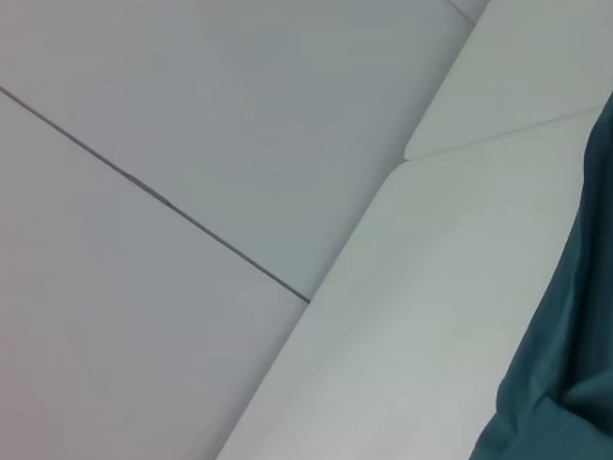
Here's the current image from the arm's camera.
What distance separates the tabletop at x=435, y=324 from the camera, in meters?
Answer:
Roughly 0.668 m.
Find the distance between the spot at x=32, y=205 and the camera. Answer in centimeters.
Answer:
Roughly 83.5 cm.
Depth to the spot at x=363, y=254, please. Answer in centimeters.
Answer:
Roughly 87.8 cm.
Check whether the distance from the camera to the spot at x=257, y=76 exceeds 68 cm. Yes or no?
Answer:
Yes.
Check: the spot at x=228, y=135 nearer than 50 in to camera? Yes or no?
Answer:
Yes.
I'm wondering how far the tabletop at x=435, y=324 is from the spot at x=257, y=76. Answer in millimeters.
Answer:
Roughly 371 mm.
